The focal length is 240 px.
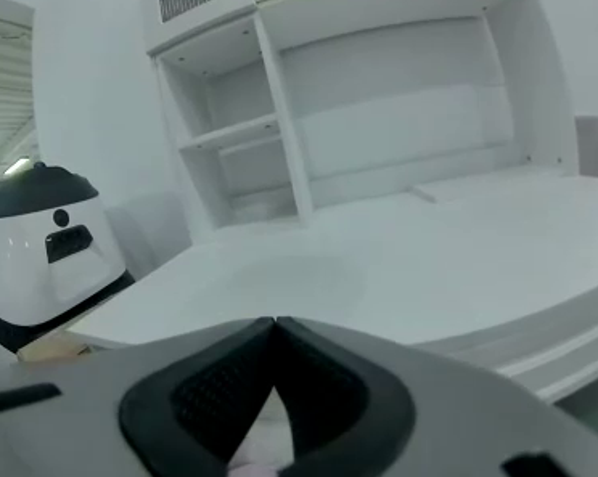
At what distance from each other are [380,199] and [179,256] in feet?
1.75

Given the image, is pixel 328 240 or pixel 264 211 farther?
pixel 264 211

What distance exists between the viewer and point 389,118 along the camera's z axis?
2.080ft

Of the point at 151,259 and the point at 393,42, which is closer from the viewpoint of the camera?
the point at 393,42

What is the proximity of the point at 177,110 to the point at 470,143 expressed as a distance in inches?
32.79

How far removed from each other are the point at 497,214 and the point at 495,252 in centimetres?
15.3

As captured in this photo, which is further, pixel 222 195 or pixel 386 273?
pixel 222 195

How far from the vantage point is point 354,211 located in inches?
23.51

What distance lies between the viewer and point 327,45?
581mm

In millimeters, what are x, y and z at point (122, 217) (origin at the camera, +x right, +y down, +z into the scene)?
(-743, -72, 869)

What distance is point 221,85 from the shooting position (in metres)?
0.65

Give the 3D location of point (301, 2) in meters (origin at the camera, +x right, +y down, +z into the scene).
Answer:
(0.019, -0.501, 0.378)

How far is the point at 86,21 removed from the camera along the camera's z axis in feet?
1.89

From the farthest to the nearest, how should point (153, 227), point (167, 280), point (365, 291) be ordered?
point (153, 227) > point (167, 280) > point (365, 291)

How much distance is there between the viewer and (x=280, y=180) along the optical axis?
729 millimetres

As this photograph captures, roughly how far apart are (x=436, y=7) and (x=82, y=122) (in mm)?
1389

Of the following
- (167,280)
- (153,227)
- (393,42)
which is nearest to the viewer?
(167,280)

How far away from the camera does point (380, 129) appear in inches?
25.53

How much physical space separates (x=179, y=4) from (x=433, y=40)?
0.71m

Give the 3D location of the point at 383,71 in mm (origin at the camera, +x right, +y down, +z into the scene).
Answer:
(256, -473, 590)

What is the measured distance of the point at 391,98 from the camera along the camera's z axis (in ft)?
2.02

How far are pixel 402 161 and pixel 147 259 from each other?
1.03 metres

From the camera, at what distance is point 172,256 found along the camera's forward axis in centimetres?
88.7
